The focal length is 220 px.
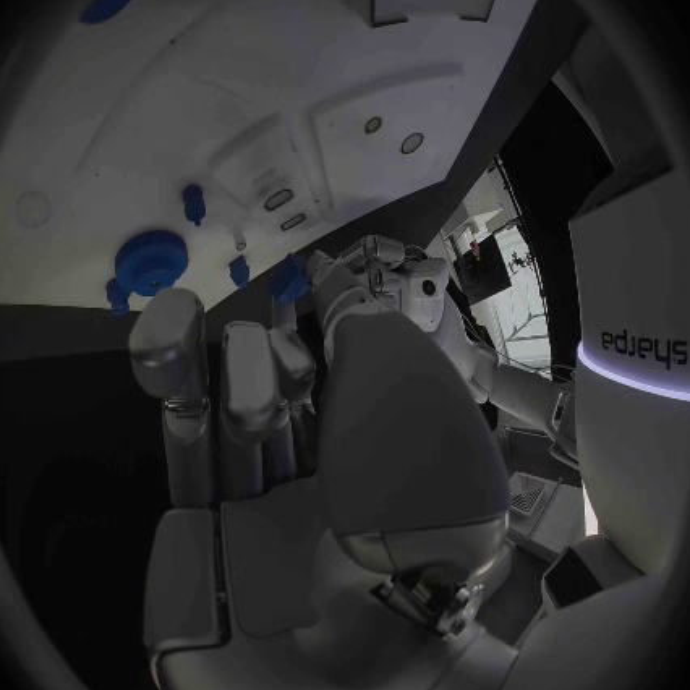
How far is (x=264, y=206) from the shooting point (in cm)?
15.3

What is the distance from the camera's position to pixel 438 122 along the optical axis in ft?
0.449

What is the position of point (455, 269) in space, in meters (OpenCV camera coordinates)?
(0.980, -0.527, 1.745)

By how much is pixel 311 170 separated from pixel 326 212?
0.067 meters

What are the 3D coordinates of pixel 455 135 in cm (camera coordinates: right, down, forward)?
(11.2, -16.5, 16.2)

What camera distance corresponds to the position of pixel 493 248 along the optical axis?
57.47 inches

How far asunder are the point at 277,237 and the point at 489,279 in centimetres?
184.4

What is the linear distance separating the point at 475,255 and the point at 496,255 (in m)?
0.179

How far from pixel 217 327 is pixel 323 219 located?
0.903 feet

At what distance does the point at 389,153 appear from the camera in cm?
15.8

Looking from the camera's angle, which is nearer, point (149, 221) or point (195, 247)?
point (149, 221)

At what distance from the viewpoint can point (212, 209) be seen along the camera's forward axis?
5.24 inches

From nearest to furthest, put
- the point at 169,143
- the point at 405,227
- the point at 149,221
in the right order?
the point at 169,143 < the point at 149,221 < the point at 405,227

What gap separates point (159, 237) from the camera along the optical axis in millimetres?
113

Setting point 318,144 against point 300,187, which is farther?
point 300,187

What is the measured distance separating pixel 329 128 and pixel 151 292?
168mm

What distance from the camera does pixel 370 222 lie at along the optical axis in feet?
0.992

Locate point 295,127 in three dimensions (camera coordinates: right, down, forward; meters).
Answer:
(-0.029, -0.109, 0.108)

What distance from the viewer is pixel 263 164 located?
114 millimetres

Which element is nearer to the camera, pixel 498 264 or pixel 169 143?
pixel 169 143

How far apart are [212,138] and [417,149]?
0.168 meters

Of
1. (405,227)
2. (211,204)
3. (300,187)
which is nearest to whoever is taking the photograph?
(211,204)

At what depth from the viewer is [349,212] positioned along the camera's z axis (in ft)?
0.781
